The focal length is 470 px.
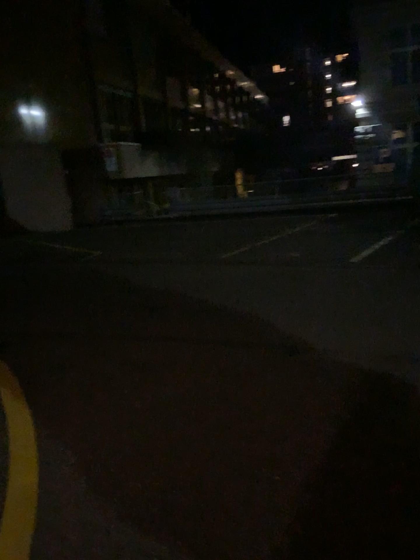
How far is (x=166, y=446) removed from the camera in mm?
2688

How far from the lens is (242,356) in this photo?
401cm

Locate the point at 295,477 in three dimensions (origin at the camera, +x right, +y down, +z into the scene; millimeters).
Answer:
(432, 1017, 2338)

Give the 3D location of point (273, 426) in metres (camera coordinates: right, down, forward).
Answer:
(0.39, 0.93, 2.83)

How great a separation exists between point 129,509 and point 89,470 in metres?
0.42

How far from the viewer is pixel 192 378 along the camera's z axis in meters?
3.62

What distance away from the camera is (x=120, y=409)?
318cm

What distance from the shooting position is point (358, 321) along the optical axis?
464 centimetres

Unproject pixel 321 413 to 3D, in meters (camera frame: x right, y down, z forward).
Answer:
(0.71, 0.88, 2.95)

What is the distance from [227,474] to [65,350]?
8.67 feet

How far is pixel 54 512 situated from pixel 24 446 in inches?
27.6

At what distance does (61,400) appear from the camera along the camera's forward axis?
3.38 metres

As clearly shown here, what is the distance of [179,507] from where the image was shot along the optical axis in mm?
2172

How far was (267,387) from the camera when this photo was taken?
11.1 feet

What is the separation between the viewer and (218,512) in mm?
2129
